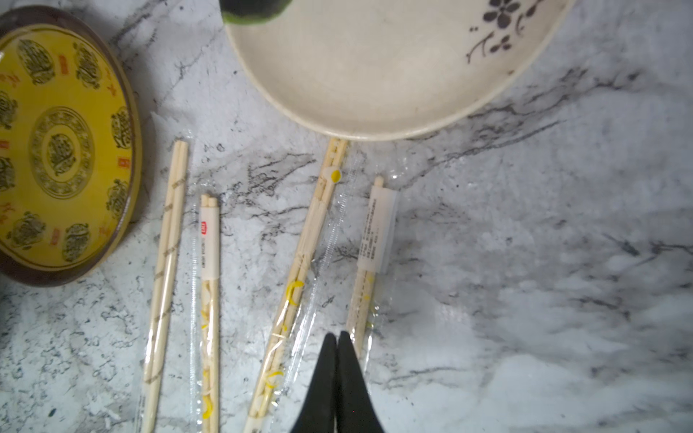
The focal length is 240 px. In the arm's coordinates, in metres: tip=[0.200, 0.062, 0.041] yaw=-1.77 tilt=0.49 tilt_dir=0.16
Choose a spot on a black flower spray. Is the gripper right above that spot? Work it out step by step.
Black flower spray: at (504, 14)
Spot straight below the gripper: (351, 313)
Offset right in the picture ≈ 0.068 m
Offset up in the picture ≈ 0.130 m
Picture right, in the arm's axes = (cos(yaw), sin(yaw)) = (cos(-1.77), sin(-1.77)) = (-0.198, -0.980)
Picture up, in the arm's axes = (-sin(yaw), cos(yaw)) = (0.980, -0.198)
Move = offset right × picture right + offset up × picture up = 0.068 × (-0.198, -0.980) + 0.130 × (0.980, -0.198) = (0.114, -0.092) m
New position = tip + move = (0.200, 0.062) + (0.114, -0.092) = (0.314, -0.030) m
Length of the move = √(0.114² + (-0.092)²) = 0.146 m
Lined up (within 0.02 m)? 0.146 ≥ 0.02, so no
